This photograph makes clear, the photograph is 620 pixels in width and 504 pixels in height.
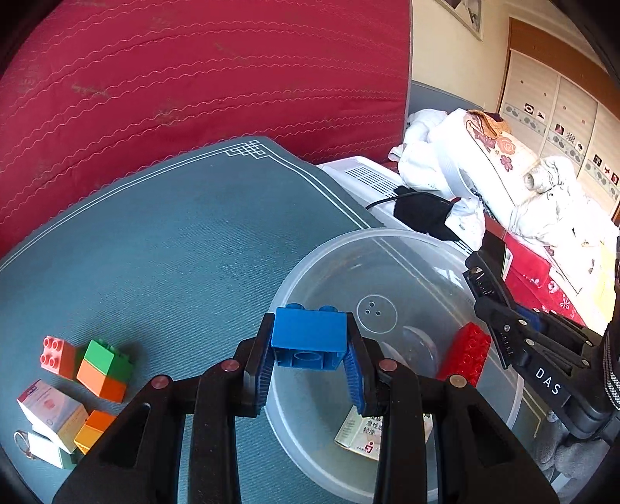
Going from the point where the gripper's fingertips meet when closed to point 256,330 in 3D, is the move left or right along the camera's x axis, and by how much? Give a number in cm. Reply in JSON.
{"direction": "left", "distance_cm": 4.0}

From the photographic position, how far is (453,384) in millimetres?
62

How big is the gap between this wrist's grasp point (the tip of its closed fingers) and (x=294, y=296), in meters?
0.04

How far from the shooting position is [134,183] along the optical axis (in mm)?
324

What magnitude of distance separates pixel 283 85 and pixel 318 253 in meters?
0.54

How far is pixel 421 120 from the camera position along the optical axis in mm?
937

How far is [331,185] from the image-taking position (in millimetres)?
327

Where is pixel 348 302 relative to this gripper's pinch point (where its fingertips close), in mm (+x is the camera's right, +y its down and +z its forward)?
(36, 2, 67)

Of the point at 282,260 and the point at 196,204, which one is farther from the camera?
the point at 196,204

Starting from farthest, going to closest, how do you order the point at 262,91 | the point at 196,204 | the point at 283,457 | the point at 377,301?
the point at 262,91 → the point at 196,204 → the point at 377,301 → the point at 283,457

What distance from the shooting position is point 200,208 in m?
0.28

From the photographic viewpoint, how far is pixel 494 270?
0.483ft

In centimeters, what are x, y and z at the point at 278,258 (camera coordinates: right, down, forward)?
(-2.7, -0.1, 23.6)

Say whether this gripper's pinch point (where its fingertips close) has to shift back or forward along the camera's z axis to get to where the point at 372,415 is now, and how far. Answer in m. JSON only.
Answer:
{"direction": "back", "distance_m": 0.066}

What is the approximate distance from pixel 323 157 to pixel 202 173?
0.47 meters

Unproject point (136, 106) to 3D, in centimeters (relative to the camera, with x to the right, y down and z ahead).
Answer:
(-34.1, -30.7, 31.1)

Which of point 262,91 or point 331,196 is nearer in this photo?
point 331,196

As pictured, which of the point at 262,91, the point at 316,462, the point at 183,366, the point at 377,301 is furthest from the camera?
the point at 262,91

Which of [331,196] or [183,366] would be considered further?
[331,196]

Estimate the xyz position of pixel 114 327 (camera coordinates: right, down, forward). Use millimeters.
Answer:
(-182, 65, 165)

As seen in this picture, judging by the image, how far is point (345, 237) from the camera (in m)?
0.20

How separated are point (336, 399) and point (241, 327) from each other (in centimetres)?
9.4

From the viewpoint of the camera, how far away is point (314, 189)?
318 millimetres

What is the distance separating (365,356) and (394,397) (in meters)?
0.02

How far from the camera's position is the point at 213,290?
0.20m

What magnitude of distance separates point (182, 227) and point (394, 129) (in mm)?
958

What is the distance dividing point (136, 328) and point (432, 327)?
0.27m
